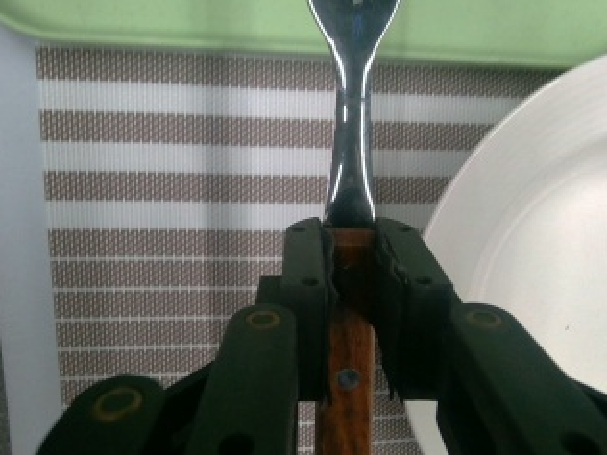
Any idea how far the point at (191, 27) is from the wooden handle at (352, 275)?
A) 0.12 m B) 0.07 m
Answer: A
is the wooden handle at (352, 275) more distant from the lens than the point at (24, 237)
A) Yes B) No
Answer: B
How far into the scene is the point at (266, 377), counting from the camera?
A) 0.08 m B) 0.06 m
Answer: B
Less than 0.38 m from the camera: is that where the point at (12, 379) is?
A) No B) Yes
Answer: B
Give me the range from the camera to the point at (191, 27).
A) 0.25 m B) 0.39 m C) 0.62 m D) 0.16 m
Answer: D
